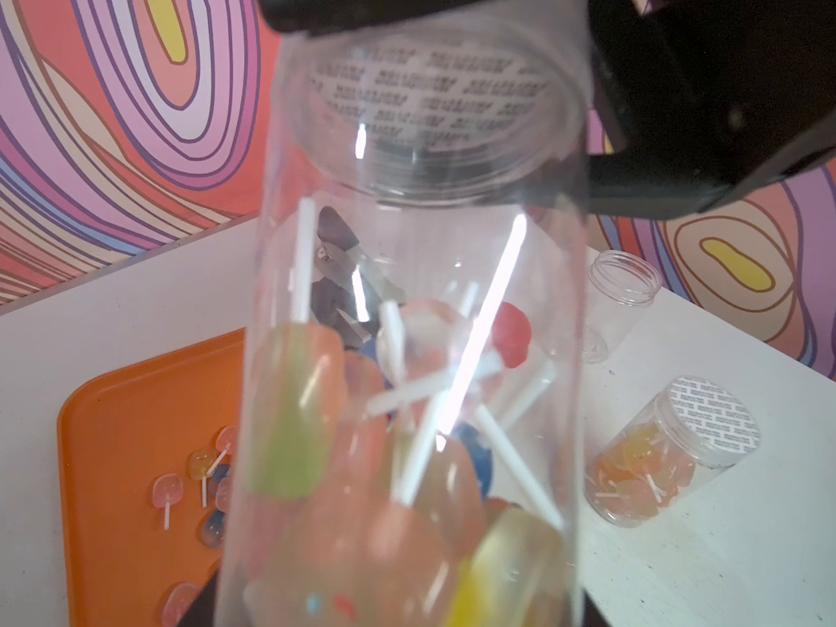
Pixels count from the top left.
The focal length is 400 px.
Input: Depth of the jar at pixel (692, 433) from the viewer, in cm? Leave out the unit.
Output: 24.6
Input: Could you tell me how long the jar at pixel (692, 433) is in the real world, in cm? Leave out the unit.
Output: 12.7
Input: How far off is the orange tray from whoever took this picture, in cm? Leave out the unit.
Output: 33.9
